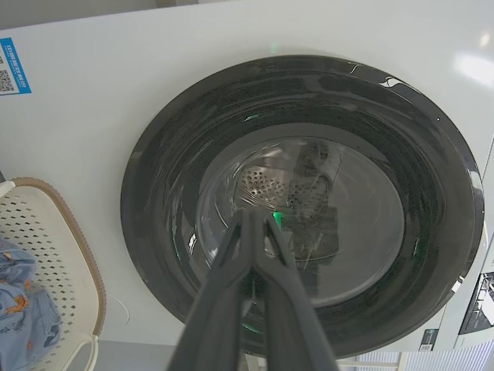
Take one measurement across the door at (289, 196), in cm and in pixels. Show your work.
Physical span: about 40.5 cm
Edge pixels: (128, 160), (469, 237)
Span in the image = sqrt((469 - 128)^2 + (237 - 160)^2) = 350 px
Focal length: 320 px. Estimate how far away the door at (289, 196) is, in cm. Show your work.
Depth = focal length * physical span / span in the image = 320 * 40.5 / 350 = 37.0 cm
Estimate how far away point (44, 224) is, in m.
0.433
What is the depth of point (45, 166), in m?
0.422
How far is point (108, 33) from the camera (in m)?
0.332
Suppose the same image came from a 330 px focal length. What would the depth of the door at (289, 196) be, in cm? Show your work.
Depth = focal length * physical span / span in the image = 330 * 40.5 / 350 = 38.2 cm
